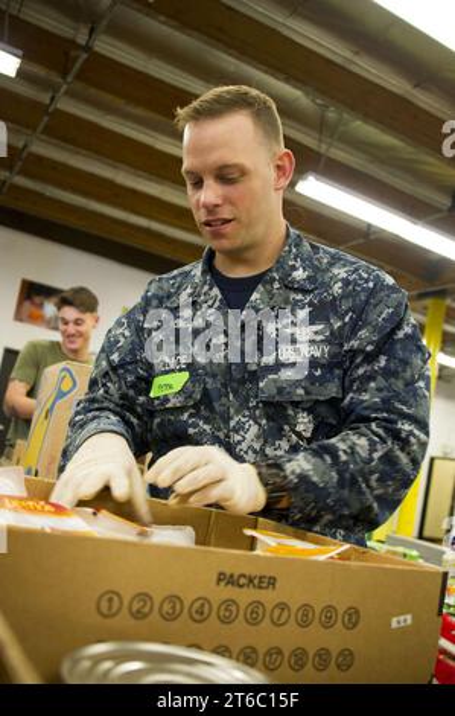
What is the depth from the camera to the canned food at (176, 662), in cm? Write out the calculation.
Edges: (60, 675), (264, 675)
Physical size parallel to the image plane ≈ 17.1 cm
Size in the image = 264 - 60 = 204 px
Focal length ≈ 640 px
Depth = focal length * physical size / size in the image = 640 * 17.1 / 204 = 53.6 cm
